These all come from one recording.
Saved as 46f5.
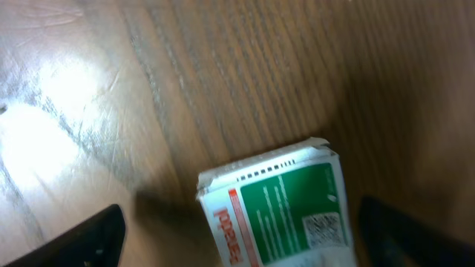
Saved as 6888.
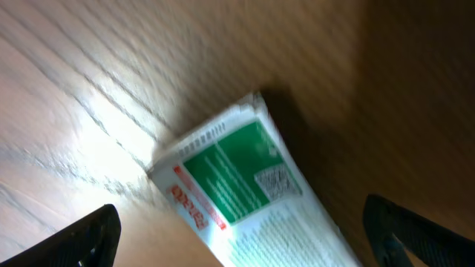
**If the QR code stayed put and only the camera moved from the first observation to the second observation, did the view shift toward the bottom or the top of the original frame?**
the bottom

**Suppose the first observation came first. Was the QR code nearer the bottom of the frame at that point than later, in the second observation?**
yes

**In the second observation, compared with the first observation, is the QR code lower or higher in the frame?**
higher

